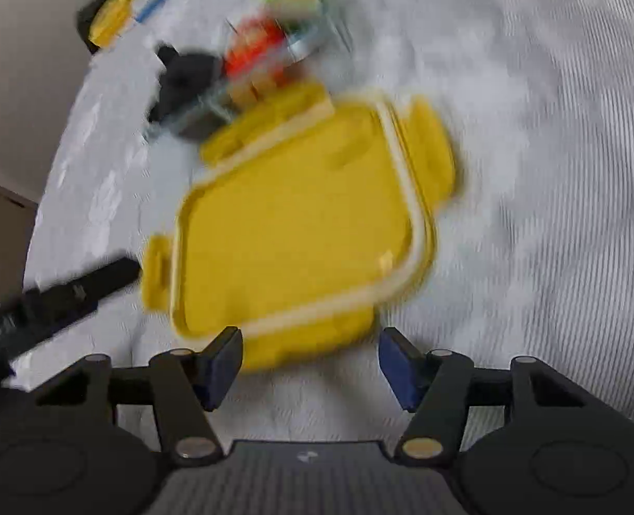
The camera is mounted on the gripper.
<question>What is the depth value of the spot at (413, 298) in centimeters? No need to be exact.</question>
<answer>18</answer>
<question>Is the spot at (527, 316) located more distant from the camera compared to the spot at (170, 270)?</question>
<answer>No</answer>
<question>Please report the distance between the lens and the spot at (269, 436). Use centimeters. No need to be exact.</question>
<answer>20</answer>
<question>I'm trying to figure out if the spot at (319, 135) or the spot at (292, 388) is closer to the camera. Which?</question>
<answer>spot at (292, 388)</answer>
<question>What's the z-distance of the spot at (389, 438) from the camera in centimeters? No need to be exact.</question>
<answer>17</answer>
